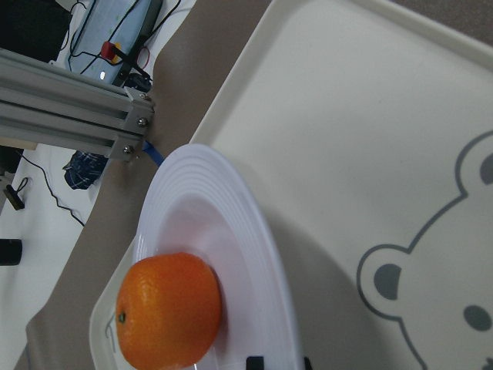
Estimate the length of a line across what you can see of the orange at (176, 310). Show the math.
Actual size ≈ 6.0 cm
Endpoints: (115, 317), (222, 306)
Apparent size = √((222 - 115)² + (317 - 306)²) = 108 px
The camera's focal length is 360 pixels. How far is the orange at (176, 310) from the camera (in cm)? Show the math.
Depth = focal length × actual size / apparent size = 360 × 6.0 / 108 = 20.0 cm
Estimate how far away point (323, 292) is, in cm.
19.8
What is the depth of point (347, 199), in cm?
19.5
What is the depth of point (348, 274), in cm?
18.9
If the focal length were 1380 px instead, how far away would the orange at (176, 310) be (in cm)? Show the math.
Depth = focal length × actual size / apparent size = 1380 × 6.0 / 108 = 76.7 cm
